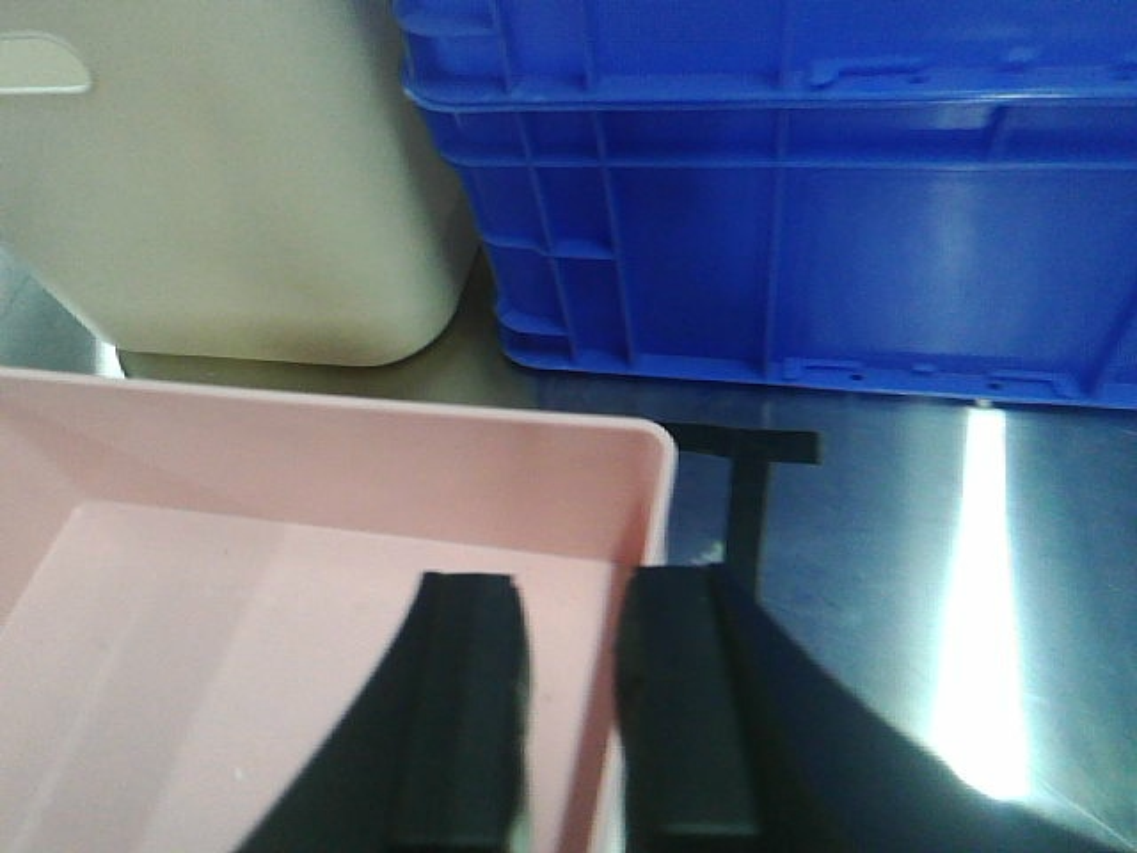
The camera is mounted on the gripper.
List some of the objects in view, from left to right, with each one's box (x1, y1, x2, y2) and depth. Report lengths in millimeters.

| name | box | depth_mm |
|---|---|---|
| beige plastic bin | [0, 0, 476, 364] | 361 |
| blue plastic crate | [394, 0, 1137, 107] | 316 |
| blue plastic crate | [425, 98, 1137, 407] | 342 |

